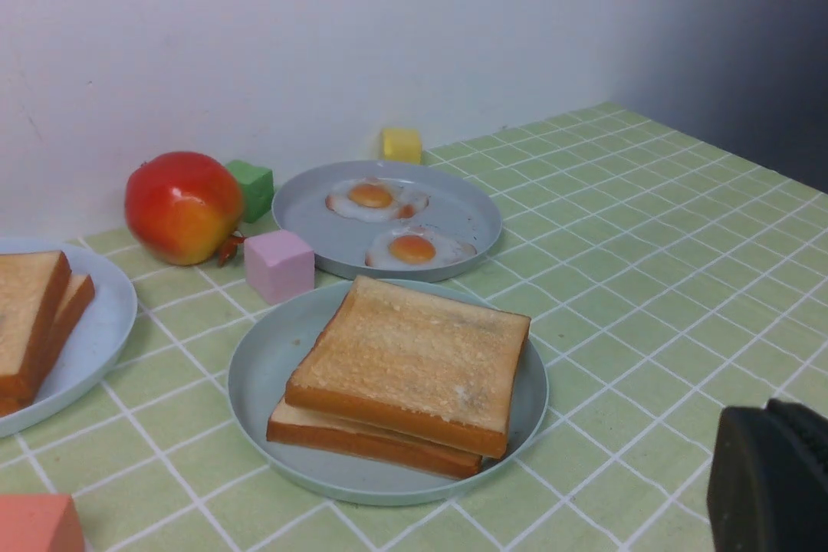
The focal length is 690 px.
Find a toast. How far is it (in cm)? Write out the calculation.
Position in the image: (407, 369)
Edges: (316, 339), (512, 387)
Size in pixels = sqrt((512 - 316)**2 + (387 - 339)**2) = 202 px
Physical size ~ 10.9 cm
Depth = focal length * physical size / size in pixels = 690 * 10.9 / 202 = 37.2 cm
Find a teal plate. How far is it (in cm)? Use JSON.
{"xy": [346, 478], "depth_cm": 35.9}
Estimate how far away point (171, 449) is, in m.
0.36
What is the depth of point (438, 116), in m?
0.73
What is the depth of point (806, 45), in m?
1.39
